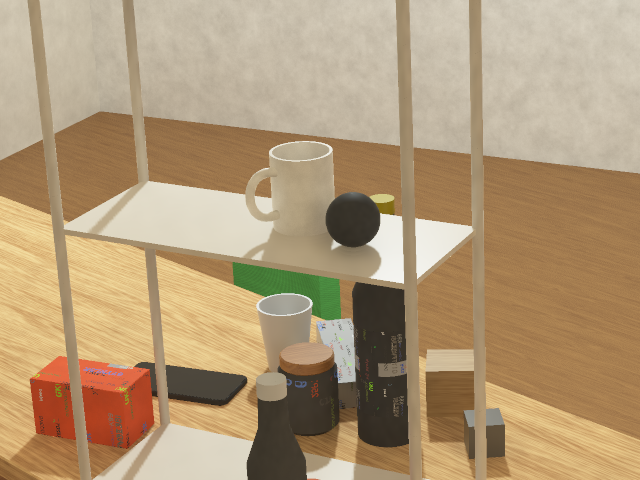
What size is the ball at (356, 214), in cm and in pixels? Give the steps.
Physical size: about 5.5 cm
Endpoints: (333, 238), (371, 200)
Size in pixels = sqrt((371 - 333)^2 + (238 - 200)^2) = 54 px
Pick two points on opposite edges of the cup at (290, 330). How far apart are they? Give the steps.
Physical size: about 6.4 cm
Endpoints: (262, 336), (310, 326)
Size in pixels = sqrt((310 - 262)^2 + (336 - 326)^2) = 49 px
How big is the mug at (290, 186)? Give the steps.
Physical size: about 10.3 cm
Endpoints: (290, 142), (290, 235)
Size in pixels = 235 - 142 = 93 px
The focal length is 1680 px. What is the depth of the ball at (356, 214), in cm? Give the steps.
Distance from the camera = focal length * physical size / size in pixels = 1680 * 5.5 / 54 = 171.1 cm
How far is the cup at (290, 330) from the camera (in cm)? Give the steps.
Distance from the camera = focal length * physical size / size in pixels = 1680 * 6.4 / 49 = 219.4 cm
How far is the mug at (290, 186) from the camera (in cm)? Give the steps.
Distance from the camera = focal length * physical size / size in pixels = 1680 * 10.3 / 93 = 186.1 cm
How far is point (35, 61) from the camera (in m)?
1.746
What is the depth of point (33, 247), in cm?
266.5
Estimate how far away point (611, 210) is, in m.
5.046
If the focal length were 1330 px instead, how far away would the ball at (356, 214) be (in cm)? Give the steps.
Distance from the camera = focal length * physical size / size in pixels = 1330 * 5.5 / 54 = 135.5 cm
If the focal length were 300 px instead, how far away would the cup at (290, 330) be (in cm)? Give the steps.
Distance from the camera = focal length * physical size / size in pixels = 300 * 6.4 / 49 = 39.2 cm
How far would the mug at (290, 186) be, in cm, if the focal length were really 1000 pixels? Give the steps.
Distance from the camera = focal length * physical size / size in pixels = 1000 * 10.3 / 93 = 110.8 cm
